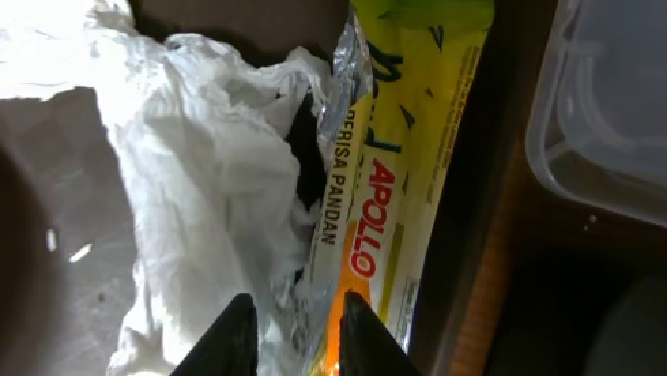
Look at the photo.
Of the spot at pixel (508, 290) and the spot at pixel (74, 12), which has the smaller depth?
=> spot at pixel (74, 12)
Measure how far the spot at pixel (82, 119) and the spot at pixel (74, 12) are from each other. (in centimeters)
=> 2.8
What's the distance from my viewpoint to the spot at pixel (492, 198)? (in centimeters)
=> 13.8
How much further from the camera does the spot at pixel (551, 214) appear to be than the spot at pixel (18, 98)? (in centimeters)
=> 3.1
